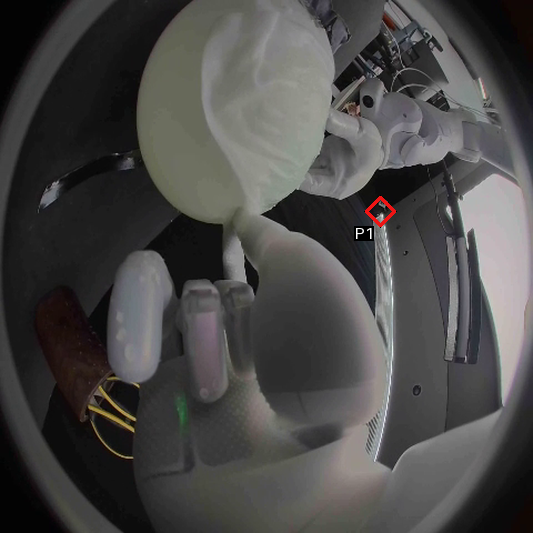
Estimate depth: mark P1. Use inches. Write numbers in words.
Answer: Eighty-two inches
